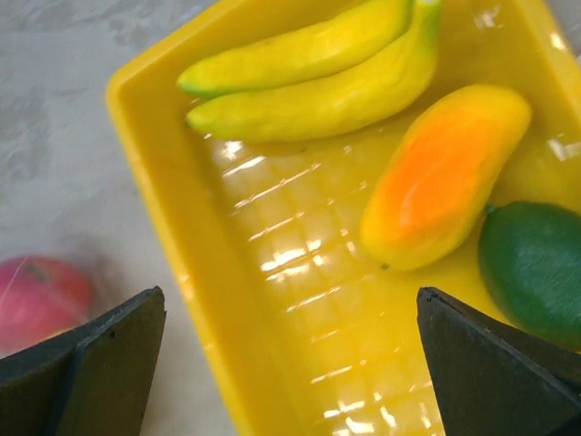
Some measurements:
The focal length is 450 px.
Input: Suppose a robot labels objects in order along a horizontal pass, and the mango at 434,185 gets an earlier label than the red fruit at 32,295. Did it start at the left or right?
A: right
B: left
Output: A
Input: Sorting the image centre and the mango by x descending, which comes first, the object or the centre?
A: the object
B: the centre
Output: A
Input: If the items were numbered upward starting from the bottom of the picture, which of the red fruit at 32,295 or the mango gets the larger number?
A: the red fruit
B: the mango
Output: B
